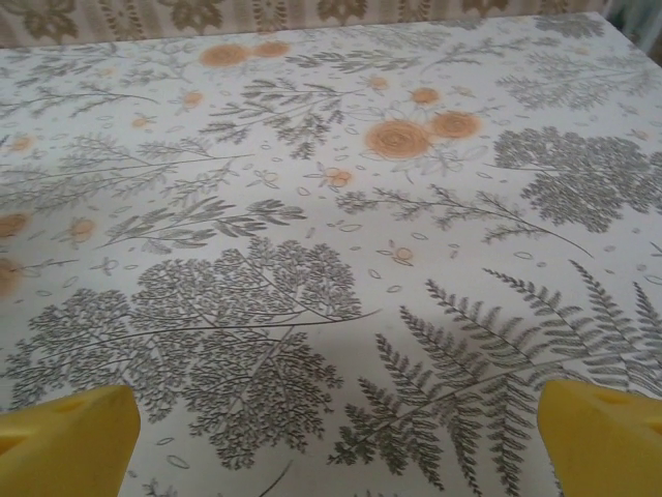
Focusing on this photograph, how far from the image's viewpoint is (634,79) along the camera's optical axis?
0.295 metres

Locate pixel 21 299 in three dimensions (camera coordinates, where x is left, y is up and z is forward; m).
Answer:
(0.151, -0.025, 0.193)

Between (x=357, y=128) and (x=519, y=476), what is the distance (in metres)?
0.209

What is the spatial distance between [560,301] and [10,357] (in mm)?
245

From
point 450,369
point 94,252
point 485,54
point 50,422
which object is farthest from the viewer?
point 485,54

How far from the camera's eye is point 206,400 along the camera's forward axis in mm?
160

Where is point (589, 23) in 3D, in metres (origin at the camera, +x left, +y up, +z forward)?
(-0.226, 0.199, 0.354)

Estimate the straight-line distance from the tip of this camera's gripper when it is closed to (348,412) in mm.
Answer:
68

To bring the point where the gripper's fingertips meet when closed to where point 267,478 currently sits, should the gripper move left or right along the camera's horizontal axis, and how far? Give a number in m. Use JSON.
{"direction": "left", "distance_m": 0.025}

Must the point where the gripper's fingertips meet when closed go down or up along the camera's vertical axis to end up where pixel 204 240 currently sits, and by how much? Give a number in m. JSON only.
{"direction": "up", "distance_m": 0.040}

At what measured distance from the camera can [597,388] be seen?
83mm

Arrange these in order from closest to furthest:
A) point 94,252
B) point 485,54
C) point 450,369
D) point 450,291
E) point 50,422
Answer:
1. point 50,422
2. point 450,369
3. point 450,291
4. point 94,252
5. point 485,54

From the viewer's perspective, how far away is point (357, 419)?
0.154m

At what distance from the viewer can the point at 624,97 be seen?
0.281 metres

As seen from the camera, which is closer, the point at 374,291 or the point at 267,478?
the point at 267,478

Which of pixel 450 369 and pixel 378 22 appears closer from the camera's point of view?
pixel 450 369

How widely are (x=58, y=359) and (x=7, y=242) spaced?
3.46 inches

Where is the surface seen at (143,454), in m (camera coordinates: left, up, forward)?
(0.071, -0.076, 0.148)

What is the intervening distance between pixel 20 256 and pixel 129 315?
0.261 feet

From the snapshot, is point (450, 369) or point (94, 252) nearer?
point (450, 369)

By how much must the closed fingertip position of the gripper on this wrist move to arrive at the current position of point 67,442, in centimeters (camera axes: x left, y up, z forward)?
(4.8, 0.1, -2.2)

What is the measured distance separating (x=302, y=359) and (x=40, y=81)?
12.89 inches

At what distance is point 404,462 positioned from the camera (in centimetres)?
14.4

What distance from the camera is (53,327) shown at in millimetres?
183

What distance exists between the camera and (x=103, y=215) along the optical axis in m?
0.225

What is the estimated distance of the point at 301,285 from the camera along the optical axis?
0.192m

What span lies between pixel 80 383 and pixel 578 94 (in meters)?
0.346
